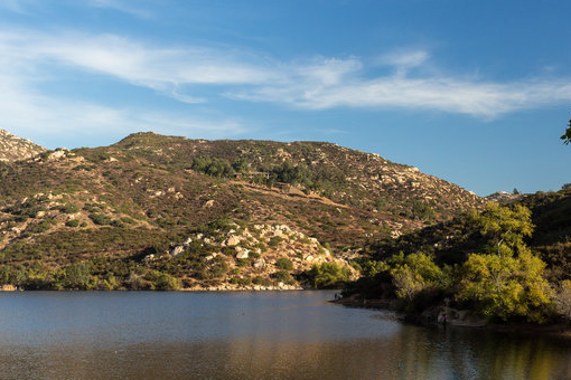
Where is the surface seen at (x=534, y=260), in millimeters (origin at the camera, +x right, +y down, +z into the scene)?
(26516, 7607, 65902)

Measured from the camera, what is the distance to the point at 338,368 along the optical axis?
44.0 meters

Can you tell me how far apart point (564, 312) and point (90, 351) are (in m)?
44.1

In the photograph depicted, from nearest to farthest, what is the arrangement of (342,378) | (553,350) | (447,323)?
(342,378) < (553,350) < (447,323)

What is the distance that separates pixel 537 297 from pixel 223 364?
107ft

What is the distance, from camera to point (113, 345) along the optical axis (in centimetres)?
5619

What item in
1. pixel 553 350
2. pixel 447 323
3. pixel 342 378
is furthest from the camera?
pixel 447 323

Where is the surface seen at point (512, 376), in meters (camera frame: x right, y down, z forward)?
(14.38, 11.89, 39.15)

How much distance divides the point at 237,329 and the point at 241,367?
2593 cm

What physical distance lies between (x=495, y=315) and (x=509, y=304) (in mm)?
4928

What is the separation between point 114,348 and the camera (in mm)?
54695

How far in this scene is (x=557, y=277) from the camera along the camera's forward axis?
64835 millimetres

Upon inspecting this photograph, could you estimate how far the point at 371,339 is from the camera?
59670mm

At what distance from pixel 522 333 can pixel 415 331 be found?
418 inches

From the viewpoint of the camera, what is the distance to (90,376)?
41.0m

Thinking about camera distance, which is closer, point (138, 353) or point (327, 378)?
point (327, 378)

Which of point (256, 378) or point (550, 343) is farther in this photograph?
point (550, 343)

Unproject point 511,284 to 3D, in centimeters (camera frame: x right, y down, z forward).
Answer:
(2282, 962, 6247)

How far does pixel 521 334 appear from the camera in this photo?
195 feet

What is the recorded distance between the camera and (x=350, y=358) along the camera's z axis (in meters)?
48.1

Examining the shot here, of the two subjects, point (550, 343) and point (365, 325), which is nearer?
point (550, 343)

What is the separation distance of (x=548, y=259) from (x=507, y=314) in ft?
44.8

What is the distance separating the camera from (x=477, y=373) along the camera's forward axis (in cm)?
4031
